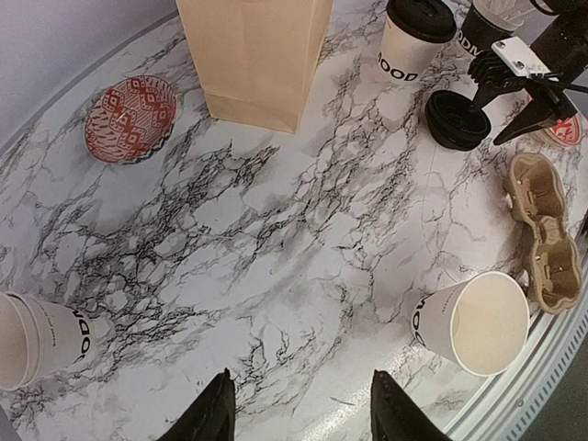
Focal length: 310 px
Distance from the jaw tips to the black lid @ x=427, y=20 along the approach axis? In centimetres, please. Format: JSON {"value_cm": 28.4}
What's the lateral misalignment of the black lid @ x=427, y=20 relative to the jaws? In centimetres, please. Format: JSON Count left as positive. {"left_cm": -14.1}
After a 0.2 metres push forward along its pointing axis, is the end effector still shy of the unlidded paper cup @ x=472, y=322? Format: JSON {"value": false}
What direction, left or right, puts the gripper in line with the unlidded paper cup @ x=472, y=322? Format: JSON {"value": "right"}
